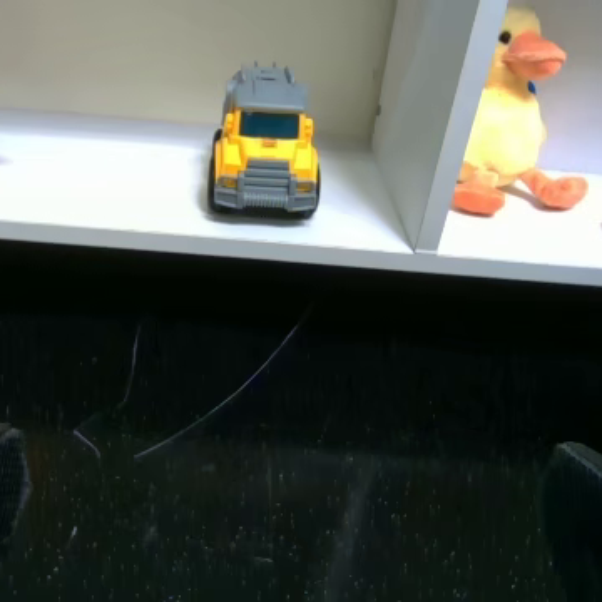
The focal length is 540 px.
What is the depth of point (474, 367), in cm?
36.2
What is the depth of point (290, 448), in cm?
29.3
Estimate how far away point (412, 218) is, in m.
0.304
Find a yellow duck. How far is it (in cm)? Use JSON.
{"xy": [507, 139], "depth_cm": 34.2}
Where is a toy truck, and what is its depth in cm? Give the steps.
Position in the image: (265, 158)
Endpoints: (262, 211), (273, 66)
Apparent span = sqrt((273 - 262)^2 + (211 - 66)^2) = 145 px
Physical span ≈ 8.1 cm
Depth = focal length * physical span / apparent span = 540 * 8.1 / 145 = 30.2 cm
